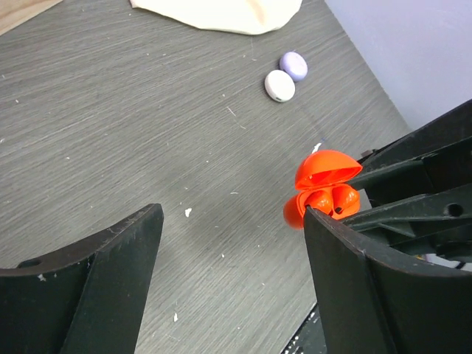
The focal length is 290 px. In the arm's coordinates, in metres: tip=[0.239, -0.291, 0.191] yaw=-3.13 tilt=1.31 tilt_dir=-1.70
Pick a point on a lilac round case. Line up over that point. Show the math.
Lilac round case: pixel (292, 63)
Spot straight below the gripper: (153, 252)
Offset right in the image ≈ 0.172 m
Offset up in the image ≈ 0.298 m
Image right, in the arm's axes = (cos(yaw), sin(yaw)) = (cos(-3.13), sin(-3.13)) = (-1.000, -0.012)
Image up, in the arm's axes = (-sin(yaw), cos(yaw)) = (0.012, -1.000)
Move = offset right × image right + offset up × image up = 0.172 × (-1.000, -0.012) + 0.298 × (0.012, -1.000) = (-0.168, -0.300) m
New position = tip + move = (0.239, -0.291) + (-0.168, -0.300) = (0.071, -0.591) m
Length of the move = √((-0.168)² + (-0.300)²) = 0.344 m
Already lined up (within 0.02 m)? 0.344 ≥ 0.02, so no
